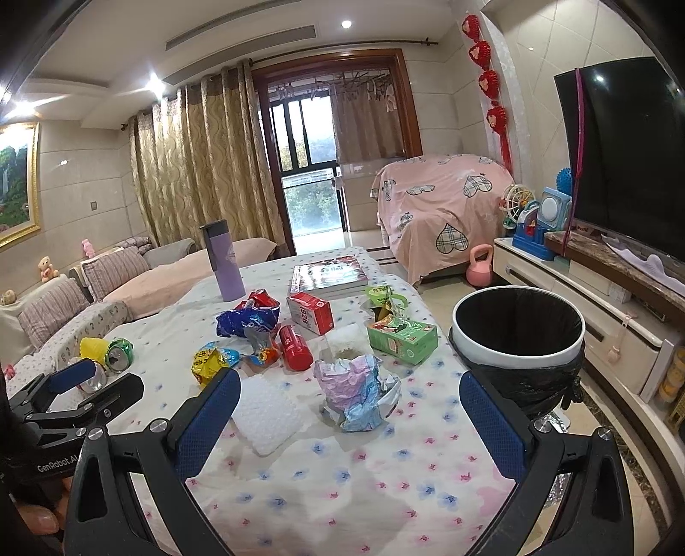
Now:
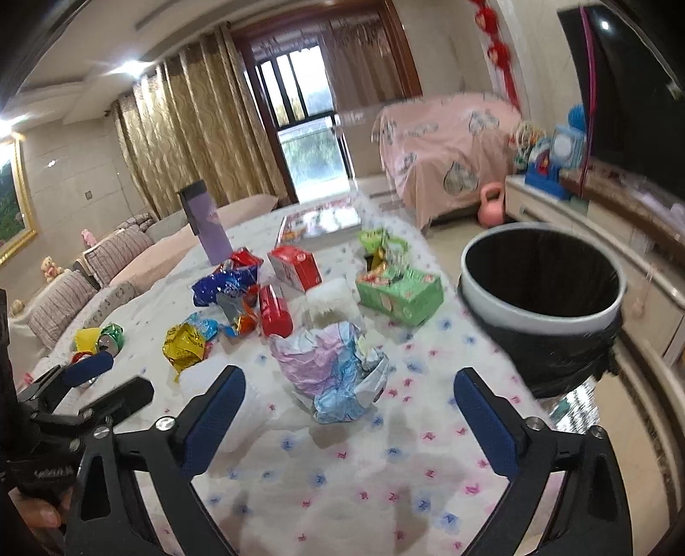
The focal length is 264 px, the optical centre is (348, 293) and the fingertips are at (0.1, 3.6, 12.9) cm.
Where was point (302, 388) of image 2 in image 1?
[336, 402]
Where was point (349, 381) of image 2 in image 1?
[373, 397]
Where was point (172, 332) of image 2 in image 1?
[201, 355]
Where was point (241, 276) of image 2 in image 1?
[264, 314]
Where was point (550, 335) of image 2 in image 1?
[521, 369]
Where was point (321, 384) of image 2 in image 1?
[349, 400]
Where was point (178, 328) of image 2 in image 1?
[208, 352]
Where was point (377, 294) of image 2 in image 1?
[385, 339]
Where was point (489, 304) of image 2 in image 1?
[474, 348]
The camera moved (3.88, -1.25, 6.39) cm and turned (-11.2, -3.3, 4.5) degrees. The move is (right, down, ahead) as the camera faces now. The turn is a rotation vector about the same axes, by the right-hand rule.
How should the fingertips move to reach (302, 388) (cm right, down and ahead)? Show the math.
Same point in image 1: (336, 402)
Lens distortion: small
With the camera's turn undone = (336, 402) rotated by (11.2, 3.3, -4.5) degrees = (358, 345)
Disparity in x = 358 − 302 = 56 px
Pixels from centre = 358 − 348 = 10 px
Depth = (focal length × move right − pixels from centre × move ahead) ÷ disparity = (264 × 3.88 − 10 × 6.39) ÷ 56 = (1024.32 − 63.9) ÷ 56 = 960.42 ÷ 56 = 17.2 cm
Right of the camera ≈ -3.1 cm
Down from the camera ≈ 6.6 cm
From the fingertips = (right, down, depth) − fingertips = (-3.1, 6.6, 17.2) − (0.1, 3.6, 12.9) = (-3.2, 3.0, 4.3) cm
Between the fingers? no
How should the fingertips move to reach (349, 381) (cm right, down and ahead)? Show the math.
Same point in image 1: (373, 397)
Lens distortion: small
With the camera's turn undone = (373, 397) rotated by (11.2, 3.3, -4.5) degrees = (392, 339)
Disparity in x = 392 − 349 = 43 px
Pixels from centre = 392 − 348 = 44 px
Depth = (focal length × move right − pixels from centre × move ahead) ÷ disparity = (264 × 3.88 − 44 × 6.39) ÷ 43 = (1024.32 − 281.16) ÷ 43 = 743.16 ÷ 43 = 17.3 cm
Right of the camera ≈ 0.1 cm
Down from the camera ≈ 5.9 cm
From the fingertips = (right, down, depth) − fingertips = (0.1, 5.9, 17.3) − (0.1, 3.6, 12.9) = (0.0, 2.3, 4.4) cm
Between the fingers? no
